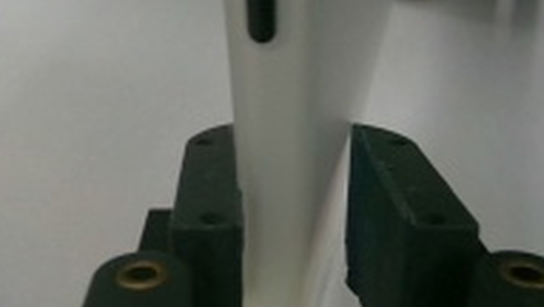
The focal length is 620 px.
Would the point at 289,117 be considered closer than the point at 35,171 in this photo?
Yes

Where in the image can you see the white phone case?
(311, 7)

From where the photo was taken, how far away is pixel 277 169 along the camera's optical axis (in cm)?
8.2

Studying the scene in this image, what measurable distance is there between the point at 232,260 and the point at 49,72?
190 mm

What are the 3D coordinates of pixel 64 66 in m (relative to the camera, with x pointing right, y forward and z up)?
(-0.084, 0.244, 0.035)

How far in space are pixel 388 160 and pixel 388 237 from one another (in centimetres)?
1.5

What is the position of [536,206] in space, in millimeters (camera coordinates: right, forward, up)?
(88, 211, -17)

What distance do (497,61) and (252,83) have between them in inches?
8.21

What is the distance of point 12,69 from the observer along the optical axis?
241 mm

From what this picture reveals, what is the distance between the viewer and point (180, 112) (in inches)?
9.09

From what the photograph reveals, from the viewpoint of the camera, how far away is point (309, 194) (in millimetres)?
88

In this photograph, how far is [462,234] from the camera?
7.6 centimetres

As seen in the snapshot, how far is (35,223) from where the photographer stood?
19.6 cm

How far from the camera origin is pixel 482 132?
23.1 cm

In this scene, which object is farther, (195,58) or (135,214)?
(195,58)

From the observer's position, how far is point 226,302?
3.06 inches

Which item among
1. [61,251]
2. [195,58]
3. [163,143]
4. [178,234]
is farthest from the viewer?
[195,58]

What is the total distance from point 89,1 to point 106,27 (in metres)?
0.02
